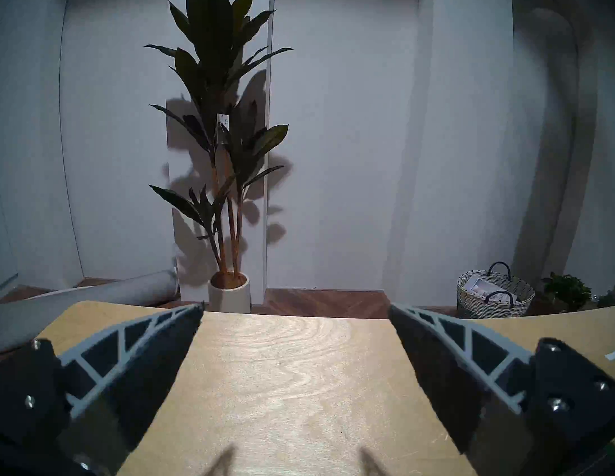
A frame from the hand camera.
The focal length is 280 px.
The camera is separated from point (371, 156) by 61.7 inches.
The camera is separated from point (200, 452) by 6.4 inches.
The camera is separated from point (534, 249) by 72.4 inches.
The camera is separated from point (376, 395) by 8.7 inches.
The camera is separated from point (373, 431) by 7.5 inches.
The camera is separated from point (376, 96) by 57.5 inches.
